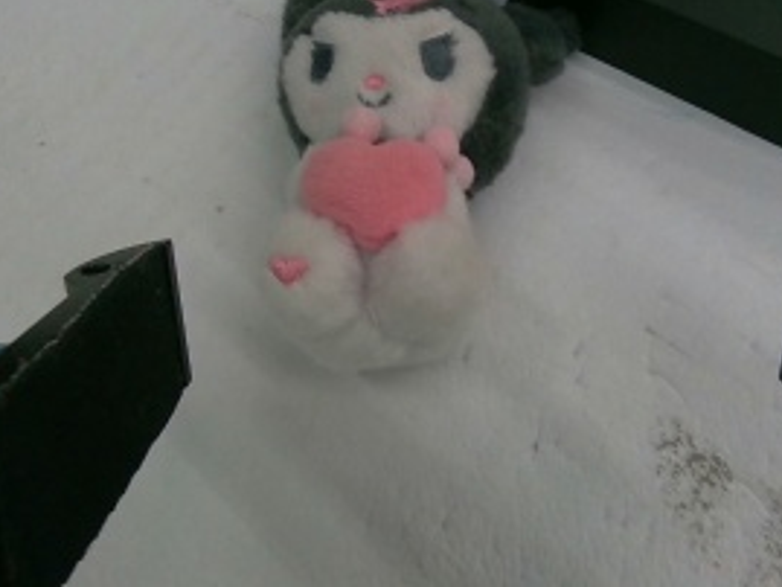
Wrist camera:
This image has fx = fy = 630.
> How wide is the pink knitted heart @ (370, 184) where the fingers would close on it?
roughly 29 mm
